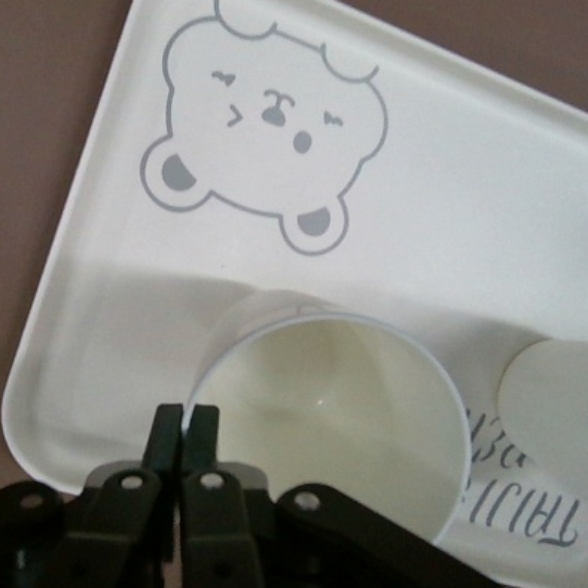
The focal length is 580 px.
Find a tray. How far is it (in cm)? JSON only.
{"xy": [285, 142], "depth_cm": 24.6}
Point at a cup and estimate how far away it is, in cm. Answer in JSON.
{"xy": [331, 398], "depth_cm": 22.8}
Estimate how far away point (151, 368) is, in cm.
23.5
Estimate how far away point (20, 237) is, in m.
0.23
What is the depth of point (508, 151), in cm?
26.8
